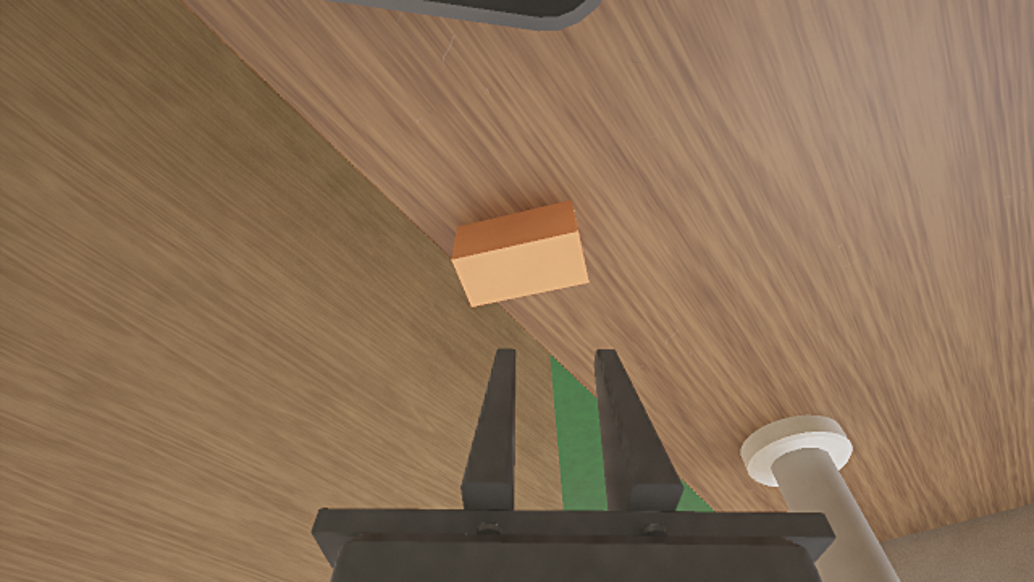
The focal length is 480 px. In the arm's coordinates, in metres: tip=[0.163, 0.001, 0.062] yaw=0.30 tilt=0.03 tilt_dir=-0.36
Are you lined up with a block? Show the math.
Block: at (519, 254)
Going straight down, the gripper lands at: (535, 158)
Gap right in the image ≈ -0.010 m
Gap up in the image ≈ -0.041 m
Image right, in the arm's axes = (cos(yaw), sin(yaw)) = (cos(0.30), sin(0.30)) = (0.955, 0.296)
Image up, in the arm's axes = (-sin(yaw), cos(yaw)) = (-0.296, 0.955)
Move = gap right × image right + gap up × image up = -0.010 × (0.955, 0.296) + (-0.041) × (-0.296, 0.955) = (0.003, -0.042) m
New position = tip + move = (0.163, 0.001) + (0.003, -0.042) = (0.166, -0.041) m
Length of the move = √(0.003² + (-0.042)²) = 0.042 m
Lined up (within 0.02 m)? 0.042 ≥ 0.02, so no
